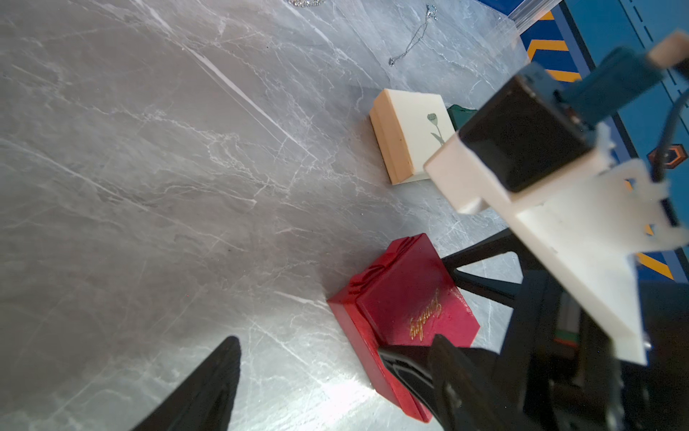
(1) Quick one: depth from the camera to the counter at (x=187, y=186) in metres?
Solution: 0.170
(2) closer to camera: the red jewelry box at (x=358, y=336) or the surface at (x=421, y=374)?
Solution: surface at (x=421, y=374)
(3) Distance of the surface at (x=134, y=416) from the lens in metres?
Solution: 0.131
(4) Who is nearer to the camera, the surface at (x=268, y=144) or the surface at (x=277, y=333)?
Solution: surface at (x=277, y=333)
